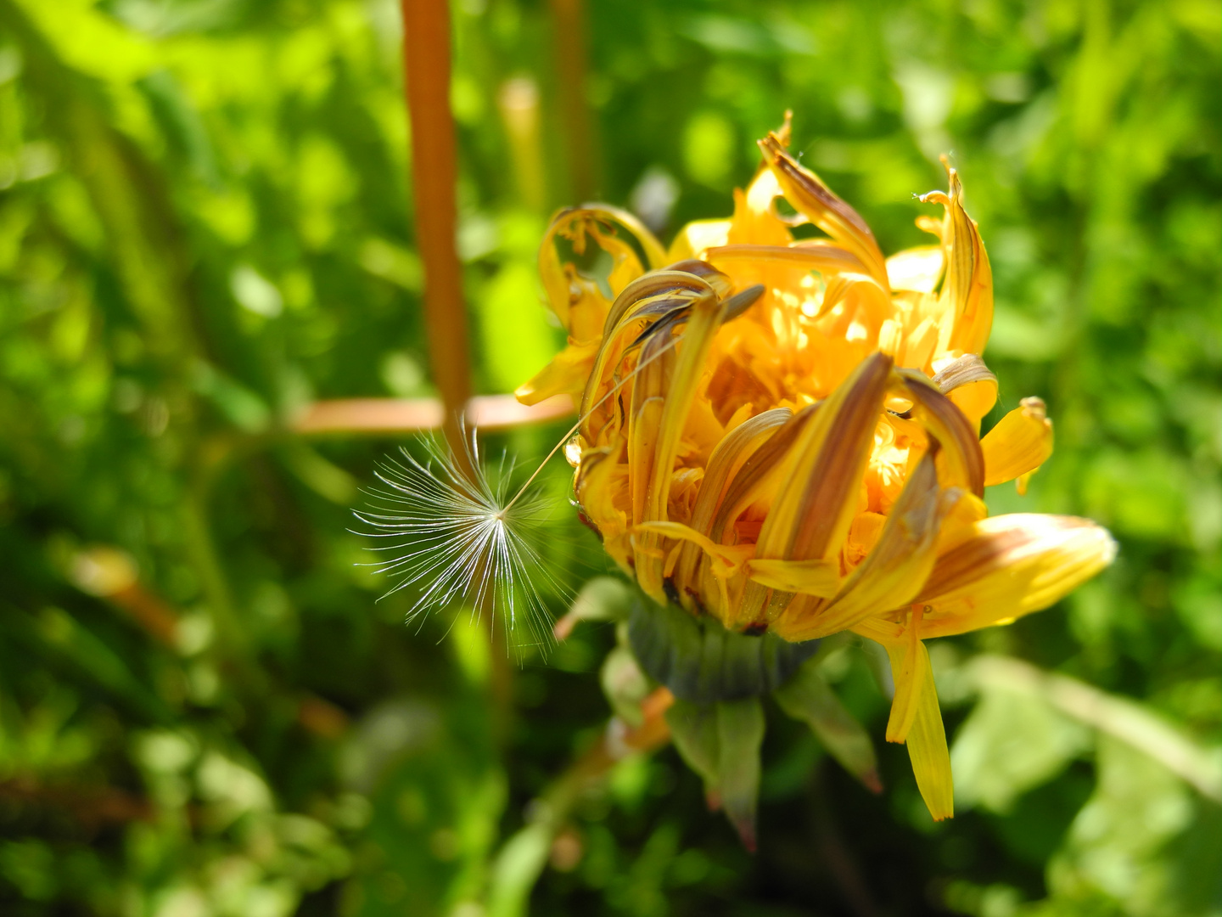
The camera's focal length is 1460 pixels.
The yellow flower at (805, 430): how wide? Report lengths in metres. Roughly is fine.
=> 0.02 metres.
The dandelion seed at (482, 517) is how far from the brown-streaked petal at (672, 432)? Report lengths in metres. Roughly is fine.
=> 0.01 metres.
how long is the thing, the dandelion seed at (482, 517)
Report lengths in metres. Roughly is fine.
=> 0.02 metres.
